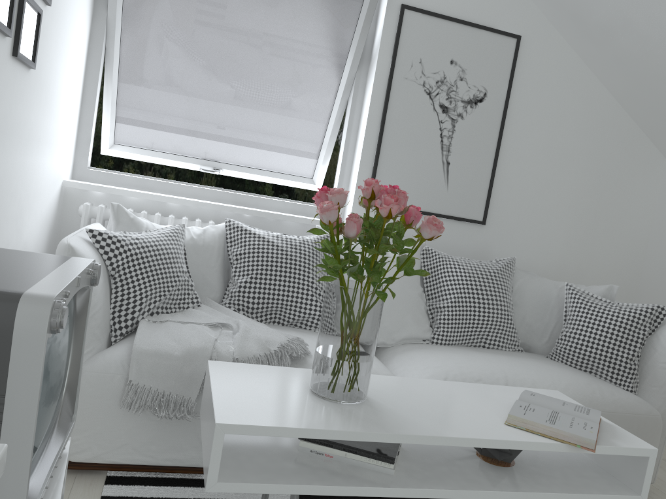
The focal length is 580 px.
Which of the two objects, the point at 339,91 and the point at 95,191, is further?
the point at 339,91

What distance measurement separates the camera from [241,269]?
100 inches

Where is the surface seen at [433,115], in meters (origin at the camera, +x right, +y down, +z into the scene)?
(0.55, -0.73, 3.17)

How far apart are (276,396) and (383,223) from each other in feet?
1.73

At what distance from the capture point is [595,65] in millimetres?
3318

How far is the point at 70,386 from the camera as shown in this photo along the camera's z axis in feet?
3.78

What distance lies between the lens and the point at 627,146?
351 centimetres

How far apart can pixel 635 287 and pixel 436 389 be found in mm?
2447

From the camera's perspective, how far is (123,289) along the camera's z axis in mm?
2119

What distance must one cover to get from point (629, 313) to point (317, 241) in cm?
145

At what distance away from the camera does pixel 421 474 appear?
1.50 m

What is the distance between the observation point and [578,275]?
3.54 metres

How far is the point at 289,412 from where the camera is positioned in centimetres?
141

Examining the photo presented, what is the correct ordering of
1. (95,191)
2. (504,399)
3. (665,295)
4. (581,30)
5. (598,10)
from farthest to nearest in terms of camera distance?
1. (665,295)
2. (581,30)
3. (598,10)
4. (95,191)
5. (504,399)

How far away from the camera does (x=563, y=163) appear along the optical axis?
341 centimetres

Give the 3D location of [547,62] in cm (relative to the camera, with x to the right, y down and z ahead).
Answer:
(122, -107, 330)

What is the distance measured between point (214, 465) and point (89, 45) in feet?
7.67

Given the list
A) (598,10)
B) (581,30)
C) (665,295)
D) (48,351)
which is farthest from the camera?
(665,295)

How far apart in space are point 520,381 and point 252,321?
112 centimetres

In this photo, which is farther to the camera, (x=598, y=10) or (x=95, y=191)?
(x=598, y=10)

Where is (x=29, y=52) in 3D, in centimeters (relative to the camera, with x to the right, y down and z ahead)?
(-97, -63, 186)

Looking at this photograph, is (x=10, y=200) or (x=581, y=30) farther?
(x=581, y=30)

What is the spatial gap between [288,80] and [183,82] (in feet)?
1.86
